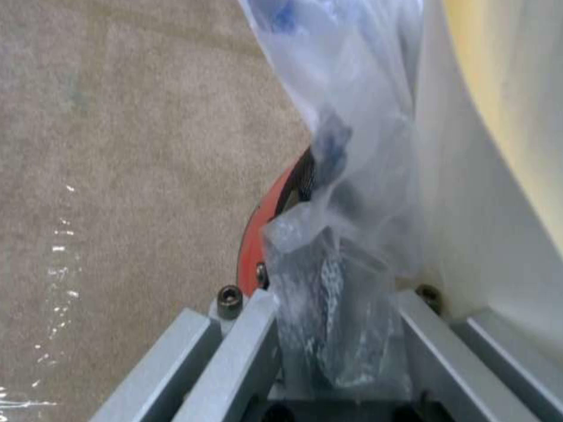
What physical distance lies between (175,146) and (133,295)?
232 mm

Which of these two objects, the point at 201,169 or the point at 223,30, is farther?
the point at 223,30

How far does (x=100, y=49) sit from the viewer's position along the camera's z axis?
1.985 ft

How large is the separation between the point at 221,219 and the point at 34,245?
0.28 meters

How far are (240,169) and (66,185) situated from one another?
0.974 feet

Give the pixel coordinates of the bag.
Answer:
(358, 176)

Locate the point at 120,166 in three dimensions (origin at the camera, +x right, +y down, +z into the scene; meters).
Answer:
(-0.285, -0.060, 0.512)

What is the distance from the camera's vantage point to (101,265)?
1.430 feet

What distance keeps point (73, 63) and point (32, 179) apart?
21.4cm

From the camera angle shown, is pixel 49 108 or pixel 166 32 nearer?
pixel 49 108

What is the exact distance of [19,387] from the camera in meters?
0.35

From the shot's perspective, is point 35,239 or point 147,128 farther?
point 147,128

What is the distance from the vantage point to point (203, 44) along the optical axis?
0.72m

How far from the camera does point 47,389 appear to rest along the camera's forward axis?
0.36 meters

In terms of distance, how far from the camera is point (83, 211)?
0.46m

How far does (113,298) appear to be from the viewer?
42.3cm

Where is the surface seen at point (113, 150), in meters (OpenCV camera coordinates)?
(-0.303, -0.083, 0.520)

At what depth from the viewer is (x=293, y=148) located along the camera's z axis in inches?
26.45
